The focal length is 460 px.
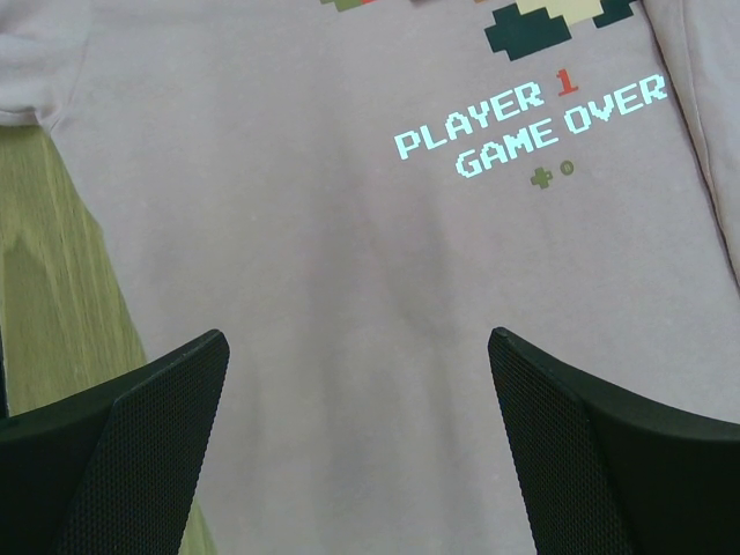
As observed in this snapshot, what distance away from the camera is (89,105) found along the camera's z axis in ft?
0.764

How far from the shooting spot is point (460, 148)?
231mm

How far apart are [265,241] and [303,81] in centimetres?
8.4

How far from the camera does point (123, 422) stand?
0.291 ft

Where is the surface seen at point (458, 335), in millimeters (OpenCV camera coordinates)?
(43, 28, 229)

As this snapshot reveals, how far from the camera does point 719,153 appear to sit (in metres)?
0.226

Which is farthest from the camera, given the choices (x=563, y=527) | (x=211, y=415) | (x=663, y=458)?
(x=211, y=415)

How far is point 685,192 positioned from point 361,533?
0.239m

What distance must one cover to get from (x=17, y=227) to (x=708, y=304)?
0.358m

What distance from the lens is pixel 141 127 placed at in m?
0.233

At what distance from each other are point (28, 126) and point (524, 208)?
0.858ft

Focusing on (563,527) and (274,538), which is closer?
(563,527)

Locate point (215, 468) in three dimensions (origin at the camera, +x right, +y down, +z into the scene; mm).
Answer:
(-80, 96, 229)

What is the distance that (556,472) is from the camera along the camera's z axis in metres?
0.096

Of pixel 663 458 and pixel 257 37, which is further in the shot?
pixel 257 37

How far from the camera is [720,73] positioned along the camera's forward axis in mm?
227

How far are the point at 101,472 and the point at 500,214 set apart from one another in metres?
0.199

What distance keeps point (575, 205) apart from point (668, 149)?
0.056 m

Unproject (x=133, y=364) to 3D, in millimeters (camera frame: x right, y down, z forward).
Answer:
(-123, 44, 232)

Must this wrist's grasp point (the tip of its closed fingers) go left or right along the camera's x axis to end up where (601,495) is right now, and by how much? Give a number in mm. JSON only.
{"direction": "right", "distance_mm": 45}

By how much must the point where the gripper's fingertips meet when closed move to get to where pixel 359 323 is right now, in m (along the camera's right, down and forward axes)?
(-0.001, 0.002, 0.081)

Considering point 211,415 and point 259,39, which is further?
point 259,39

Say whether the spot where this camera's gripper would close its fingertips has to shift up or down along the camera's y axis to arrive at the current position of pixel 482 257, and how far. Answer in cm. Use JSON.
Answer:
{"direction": "up", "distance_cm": 3.1}

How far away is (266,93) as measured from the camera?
0.233 meters

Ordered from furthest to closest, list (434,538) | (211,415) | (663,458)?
(434,538)
(211,415)
(663,458)

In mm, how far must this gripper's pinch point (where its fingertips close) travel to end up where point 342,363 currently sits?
84

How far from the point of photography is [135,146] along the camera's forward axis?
0.232 m
